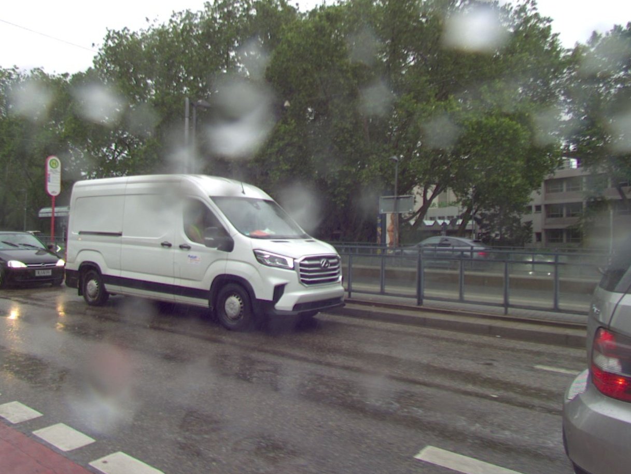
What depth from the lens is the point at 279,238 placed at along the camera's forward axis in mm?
7863

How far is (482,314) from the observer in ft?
28.2

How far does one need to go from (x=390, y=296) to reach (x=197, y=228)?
13.0ft

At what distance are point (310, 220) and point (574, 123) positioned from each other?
44335 mm

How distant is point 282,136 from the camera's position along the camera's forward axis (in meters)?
35.5

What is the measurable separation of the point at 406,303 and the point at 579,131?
43587mm

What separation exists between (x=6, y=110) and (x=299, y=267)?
67580mm

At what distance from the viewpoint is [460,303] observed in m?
9.31

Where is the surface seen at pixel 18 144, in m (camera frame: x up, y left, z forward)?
(9.27, 30.66, 50.18)

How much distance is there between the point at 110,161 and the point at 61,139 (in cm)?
513

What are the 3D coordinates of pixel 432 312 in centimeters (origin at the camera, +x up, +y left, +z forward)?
(-122, -190, 890)

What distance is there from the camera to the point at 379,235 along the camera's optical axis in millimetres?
36281

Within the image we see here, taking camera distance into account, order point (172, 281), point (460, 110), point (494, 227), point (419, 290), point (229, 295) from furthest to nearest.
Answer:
point (494, 227)
point (460, 110)
point (419, 290)
point (172, 281)
point (229, 295)

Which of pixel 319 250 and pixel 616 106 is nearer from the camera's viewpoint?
pixel 319 250

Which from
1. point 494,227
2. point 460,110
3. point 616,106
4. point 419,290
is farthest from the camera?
point 494,227

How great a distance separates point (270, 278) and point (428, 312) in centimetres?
308

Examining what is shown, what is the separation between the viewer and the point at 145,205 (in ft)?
28.4

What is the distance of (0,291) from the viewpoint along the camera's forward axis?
1143 cm

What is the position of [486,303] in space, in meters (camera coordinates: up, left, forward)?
(-1.09, -2.84, 9.11)

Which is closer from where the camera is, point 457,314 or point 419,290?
point 457,314

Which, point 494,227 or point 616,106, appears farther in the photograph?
point 494,227

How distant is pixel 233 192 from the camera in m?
8.45

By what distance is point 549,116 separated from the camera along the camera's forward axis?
36284 mm
